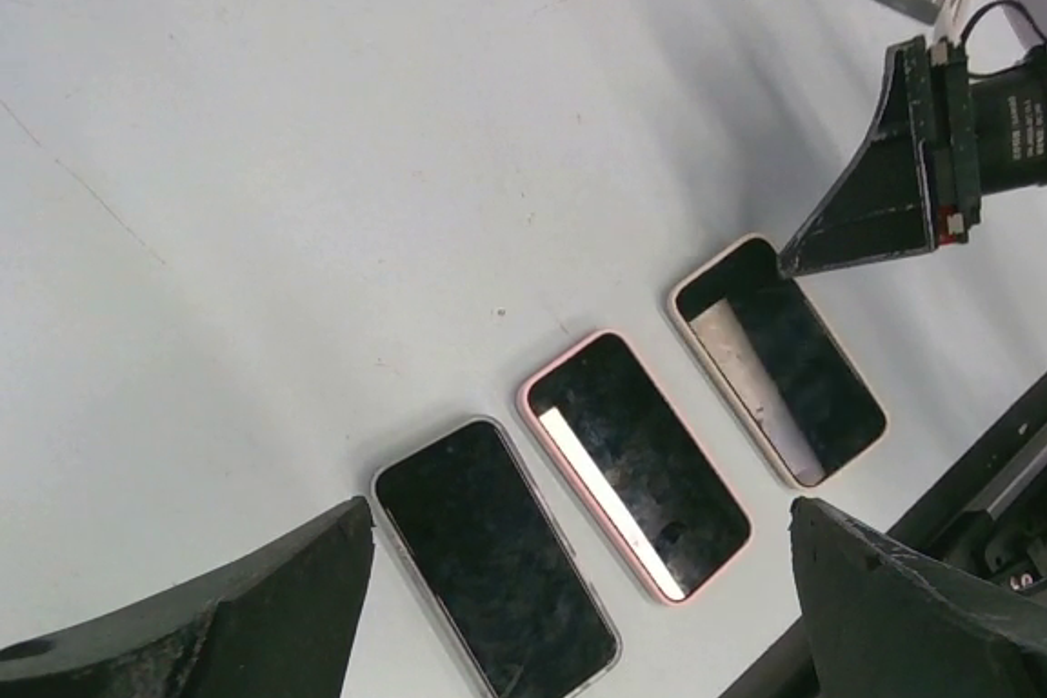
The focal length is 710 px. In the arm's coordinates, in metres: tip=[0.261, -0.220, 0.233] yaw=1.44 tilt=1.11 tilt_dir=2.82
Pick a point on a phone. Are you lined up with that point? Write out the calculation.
Phone: pixel (466, 517)
Spot straight below the gripper: (431, 552)
Gap right in the image ~ 0.017 m
Gap up in the image ~ 0.017 m
Image right, in the arm's axes = (cos(yaw), sin(yaw)) = (cos(1.44), sin(1.44)) = (0.130, 0.991)
Image up, in the arm's axes = (-sin(yaw), cos(yaw)) = (-0.991, 0.130)
Move = gap right * image right + gap up * image up = 0.017 * (0.130, 0.991) + 0.017 * (-0.991, 0.130) = (-0.015, 0.019) m
Goal = tip + move = (0.261, -0.220) + (-0.015, 0.019) = (0.246, -0.201) m
Length of the move = sqrt((-0.015)**2 + 0.019**2) = 0.024 m
Lined up (within 0.02 m)? 0.024 >= 0.02, so no
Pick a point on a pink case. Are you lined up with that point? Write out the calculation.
Pink case: pixel (568, 471)
Spot straight below the gripper: (431, 552)
Gap right in the image ~ 0.071 m
Gap up in the image ~ 0.043 m
Image right, in the arm's axes = (cos(yaw), sin(yaw)) = (cos(1.44), sin(1.44)) = (0.130, 0.991)
Image up, in the arm's axes = (-sin(yaw), cos(yaw)) = (-0.991, 0.130)
Move = gap right * image right + gap up * image up = 0.071 * (0.130, 0.991) + 0.043 * (-0.991, 0.130) = (-0.033, 0.076) m
Goal = tip + move = (0.261, -0.220) + (-0.033, 0.076) = (0.228, -0.144) m
Length of the move = sqrt((-0.033)**2 + 0.076**2) = 0.083 m
Lined up (within 0.02 m)? 0.083 >= 0.02, so no
